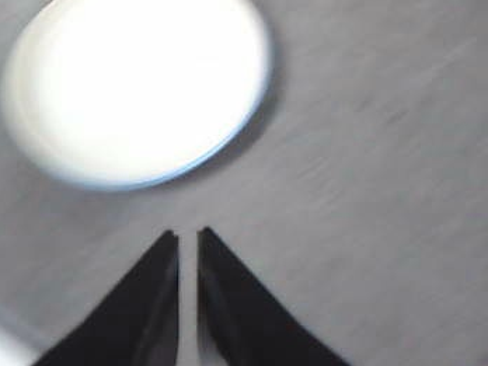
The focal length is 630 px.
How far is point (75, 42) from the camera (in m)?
0.553
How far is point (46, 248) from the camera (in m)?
0.462
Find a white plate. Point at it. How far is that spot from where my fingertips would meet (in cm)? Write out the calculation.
Where the fingertips would meet: pixel (190, 250), depth: about 12.3 cm
White plate: pixel (135, 76), depth: about 51.8 cm
Forward = object depth - fingertip depth = 51.8 - 12.3 = 39.5 cm
Right of the fingertips: about -4.2 cm
Down from the fingertips: about -4.8 cm
Total distance = sqrt(forward^2 + right^2 + down^2) = sqrt(39.5^2 + (-4.2)^2 + (-4.8)^2) = 40.0 cm
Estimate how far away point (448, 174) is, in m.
0.429
